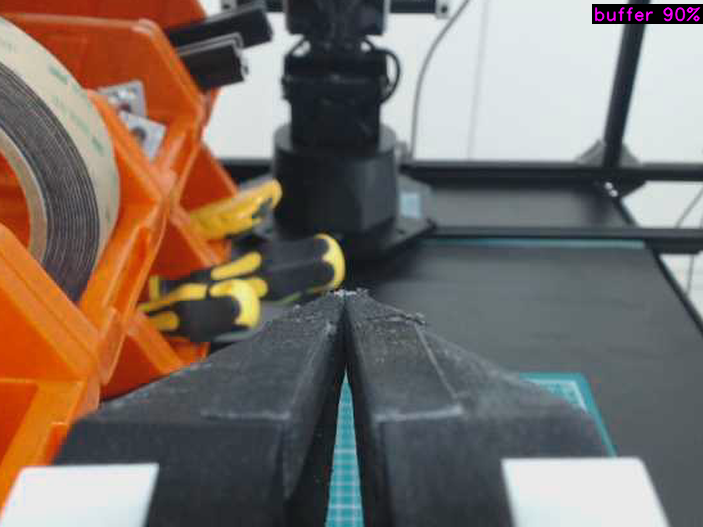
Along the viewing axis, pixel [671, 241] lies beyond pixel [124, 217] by 19.7 inches.
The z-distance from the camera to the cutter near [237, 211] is 18.3 inches.
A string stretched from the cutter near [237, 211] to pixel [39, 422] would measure 11.1 inches.
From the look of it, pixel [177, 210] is 16.5 inches from the camera.
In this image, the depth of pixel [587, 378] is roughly 23.7 inches.
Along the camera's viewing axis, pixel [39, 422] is 7.5 inches out.
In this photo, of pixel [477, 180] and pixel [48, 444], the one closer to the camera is pixel [48, 444].
